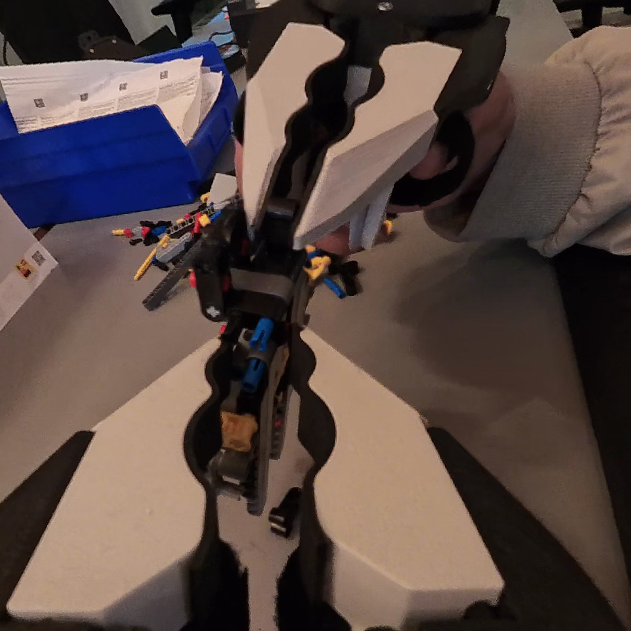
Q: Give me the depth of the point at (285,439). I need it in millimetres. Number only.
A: 261
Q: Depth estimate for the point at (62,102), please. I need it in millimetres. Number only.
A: 623
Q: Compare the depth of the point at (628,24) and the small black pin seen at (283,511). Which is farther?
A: point at (628,24)
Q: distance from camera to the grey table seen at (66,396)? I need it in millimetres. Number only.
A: 318
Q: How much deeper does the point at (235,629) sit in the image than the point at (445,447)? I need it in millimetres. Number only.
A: 95
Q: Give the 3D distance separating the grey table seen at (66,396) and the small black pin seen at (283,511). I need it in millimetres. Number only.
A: 194
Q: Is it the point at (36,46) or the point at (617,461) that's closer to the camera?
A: point at (617,461)
